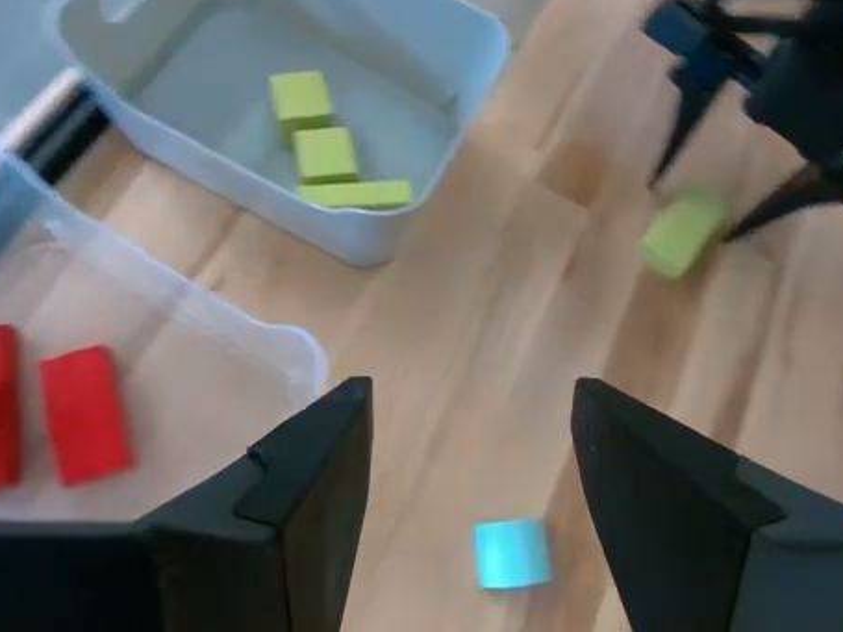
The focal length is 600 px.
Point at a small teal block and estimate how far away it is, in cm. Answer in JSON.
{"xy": [512, 558], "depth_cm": 29.0}
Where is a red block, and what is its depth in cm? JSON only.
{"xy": [80, 390], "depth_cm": 28.0}
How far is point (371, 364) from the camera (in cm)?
32.8
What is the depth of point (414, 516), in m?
0.305
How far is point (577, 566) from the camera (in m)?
0.308
